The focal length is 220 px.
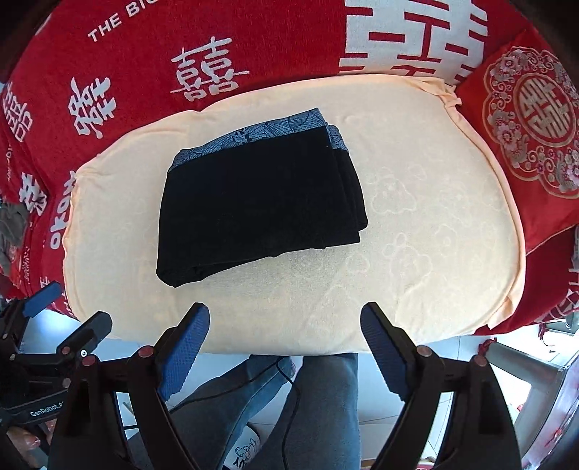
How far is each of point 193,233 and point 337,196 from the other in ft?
0.62

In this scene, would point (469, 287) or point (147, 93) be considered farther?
point (147, 93)

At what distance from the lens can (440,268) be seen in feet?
0.90

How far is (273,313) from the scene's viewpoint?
315mm

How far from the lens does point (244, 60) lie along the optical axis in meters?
0.31

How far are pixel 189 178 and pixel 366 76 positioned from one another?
0.41 metres

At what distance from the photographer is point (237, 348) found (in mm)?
336

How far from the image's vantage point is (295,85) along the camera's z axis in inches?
14.56

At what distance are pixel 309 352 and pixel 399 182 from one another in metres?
0.30

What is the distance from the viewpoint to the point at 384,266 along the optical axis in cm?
29.0

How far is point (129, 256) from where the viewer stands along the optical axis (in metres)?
0.38

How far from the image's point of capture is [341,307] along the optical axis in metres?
0.30

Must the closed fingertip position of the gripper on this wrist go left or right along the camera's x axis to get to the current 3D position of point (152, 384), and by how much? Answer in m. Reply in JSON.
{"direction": "left", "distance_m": 0.047}

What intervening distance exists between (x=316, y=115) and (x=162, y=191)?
330mm

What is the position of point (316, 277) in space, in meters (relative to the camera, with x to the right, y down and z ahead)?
(0.042, 0.042, 0.304)

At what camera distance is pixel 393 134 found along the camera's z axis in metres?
0.32

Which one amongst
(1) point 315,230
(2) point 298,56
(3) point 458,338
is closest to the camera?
(1) point 315,230

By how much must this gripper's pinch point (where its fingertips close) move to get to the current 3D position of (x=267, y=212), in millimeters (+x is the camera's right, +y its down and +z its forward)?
(-22, -77, 128)

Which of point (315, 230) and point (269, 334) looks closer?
point (315, 230)

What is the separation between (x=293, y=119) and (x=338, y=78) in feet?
0.71

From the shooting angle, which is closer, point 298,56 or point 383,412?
point 298,56

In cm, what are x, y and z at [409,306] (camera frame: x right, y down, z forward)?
(18.3, 8.8, 28.5)

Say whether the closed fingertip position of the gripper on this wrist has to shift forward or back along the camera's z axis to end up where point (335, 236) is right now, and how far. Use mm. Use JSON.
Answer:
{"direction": "forward", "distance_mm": 110}

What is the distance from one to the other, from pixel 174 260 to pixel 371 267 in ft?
0.89

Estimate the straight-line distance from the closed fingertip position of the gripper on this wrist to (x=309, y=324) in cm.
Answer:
19.6

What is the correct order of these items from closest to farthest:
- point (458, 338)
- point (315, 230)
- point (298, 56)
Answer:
point (315, 230)
point (298, 56)
point (458, 338)

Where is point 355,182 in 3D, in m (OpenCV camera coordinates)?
(0.092, -0.085, 0.274)
